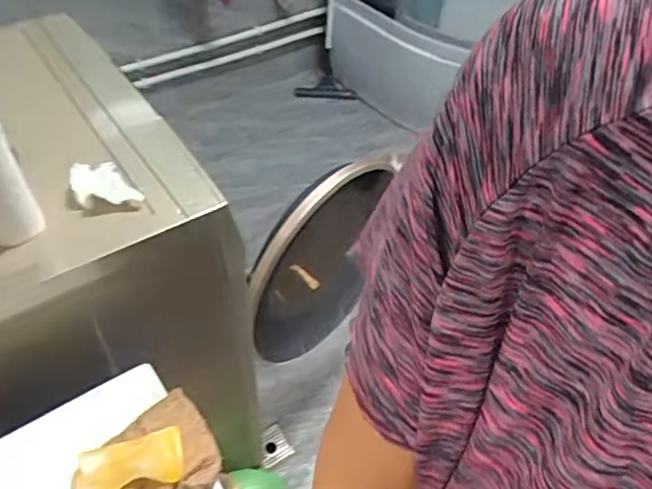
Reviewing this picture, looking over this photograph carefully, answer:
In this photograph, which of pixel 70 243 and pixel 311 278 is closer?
pixel 70 243

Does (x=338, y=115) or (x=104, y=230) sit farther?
(x=338, y=115)

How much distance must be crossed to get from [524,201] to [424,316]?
0.242 ft

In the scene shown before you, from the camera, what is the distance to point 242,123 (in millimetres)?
1727

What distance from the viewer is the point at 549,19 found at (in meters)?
0.201

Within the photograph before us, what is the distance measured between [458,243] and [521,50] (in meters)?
0.077

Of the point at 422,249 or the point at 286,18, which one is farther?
the point at 286,18

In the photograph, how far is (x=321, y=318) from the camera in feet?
4.187

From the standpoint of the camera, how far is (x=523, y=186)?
8.10 inches

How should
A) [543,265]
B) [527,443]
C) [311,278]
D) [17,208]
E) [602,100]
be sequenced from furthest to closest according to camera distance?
[311,278]
[17,208]
[527,443]
[543,265]
[602,100]

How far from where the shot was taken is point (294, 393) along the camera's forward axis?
1487mm

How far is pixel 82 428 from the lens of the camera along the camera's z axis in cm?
61.5

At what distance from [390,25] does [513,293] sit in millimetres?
1182

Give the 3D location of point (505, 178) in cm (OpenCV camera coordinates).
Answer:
(6.7, -2.5, 20.8)

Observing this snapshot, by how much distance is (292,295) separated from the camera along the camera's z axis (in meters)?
1.185

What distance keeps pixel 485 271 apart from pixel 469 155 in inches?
1.84

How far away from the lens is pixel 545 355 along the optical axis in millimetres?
224

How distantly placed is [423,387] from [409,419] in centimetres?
2.5

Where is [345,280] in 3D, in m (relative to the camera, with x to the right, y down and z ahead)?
(0.044, 0.083, 1.268)

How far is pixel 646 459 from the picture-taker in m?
0.202

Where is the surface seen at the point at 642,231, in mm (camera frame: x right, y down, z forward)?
(108, -4, 188)

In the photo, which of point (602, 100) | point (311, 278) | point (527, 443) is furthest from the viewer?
point (311, 278)

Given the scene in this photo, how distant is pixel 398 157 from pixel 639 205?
5.568 ft
